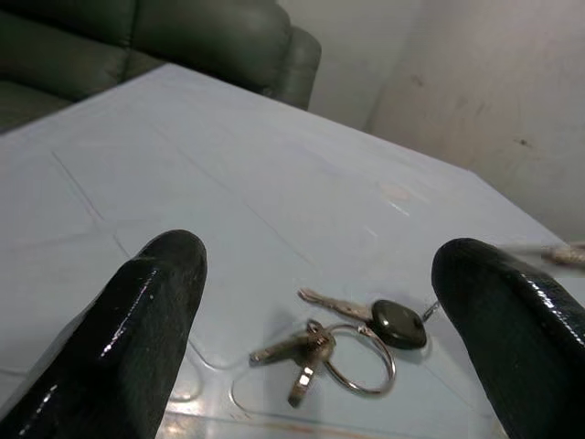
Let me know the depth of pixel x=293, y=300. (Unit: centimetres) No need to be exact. It's 21 centimetres away.
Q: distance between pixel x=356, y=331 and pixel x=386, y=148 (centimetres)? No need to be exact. Just about 62 centimetres.
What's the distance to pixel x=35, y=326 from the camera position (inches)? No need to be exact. Somewhere near 6 inches.
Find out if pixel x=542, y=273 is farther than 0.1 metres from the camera No.
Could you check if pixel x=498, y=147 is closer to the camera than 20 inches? No.
